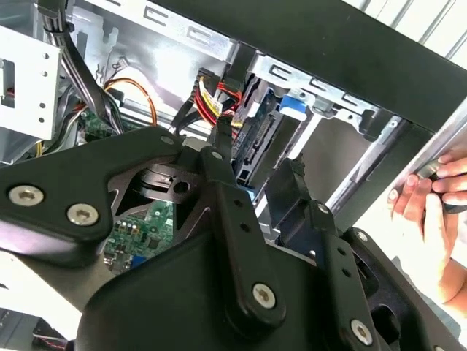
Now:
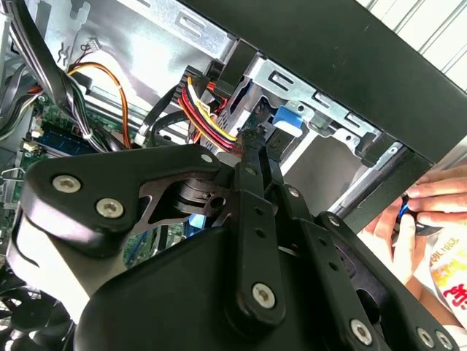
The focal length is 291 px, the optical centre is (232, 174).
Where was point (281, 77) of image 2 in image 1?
[280, 70]
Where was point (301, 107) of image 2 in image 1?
[303, 94]
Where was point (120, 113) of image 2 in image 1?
[151, 120]
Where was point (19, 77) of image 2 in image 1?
[67, 96]
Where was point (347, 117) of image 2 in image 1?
[344, 97]
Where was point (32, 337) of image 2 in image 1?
hidden
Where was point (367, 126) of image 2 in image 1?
[364, 103]
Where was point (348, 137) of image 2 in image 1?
[350, 117]
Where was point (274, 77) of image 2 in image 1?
[274, 70]
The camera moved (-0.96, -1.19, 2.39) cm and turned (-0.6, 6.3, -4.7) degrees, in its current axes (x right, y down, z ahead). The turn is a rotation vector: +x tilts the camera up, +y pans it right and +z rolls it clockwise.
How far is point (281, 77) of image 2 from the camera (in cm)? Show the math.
Match in image 1: (280, 70)
Lens distortion: small
With the camera's turn undone = (280, 70) rotated by (0.6, -6.3, 4.7) degrees = (256, 71)
Shift in x = 256 - 281 = -25 px
Pixels from centre = 256 - 232 = 24 px
Depth = (focal length * move right - pixels from centre * move ahead) / shift = (291 * (-0.96) - 24 * 2.39) / (-25) = (-279.36 - 57.36) / (-25) = -336.72 / (-25) = 13.5 cm
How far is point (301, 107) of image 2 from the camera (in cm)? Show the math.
Match in image 1: (303, 94)
Lens distortion: small
With the camera's turn undone = (303, 94) rotated by (0.6, -6.3, 4.7) degrees = (276, 97)
Shift in x = 276 - 301 = -25 px
Pixels from centre = 276 - 232 = 44 px
Depth = (focal length * move right - pixels from centre * move ahead) / shift = (291 * (-0.96) - 44 * 2.39) / (-25) = (-279.36 - 105.16) / (-25) = -384.52 / (-25) = 15.4 cm
